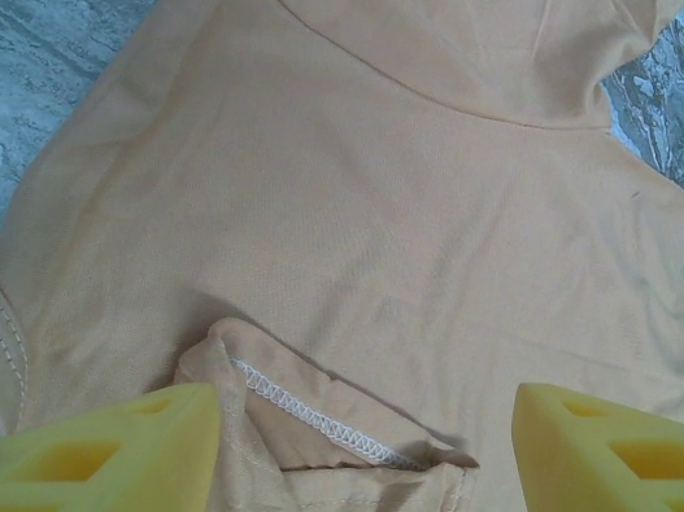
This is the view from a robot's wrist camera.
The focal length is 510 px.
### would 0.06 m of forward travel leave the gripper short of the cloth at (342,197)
yep

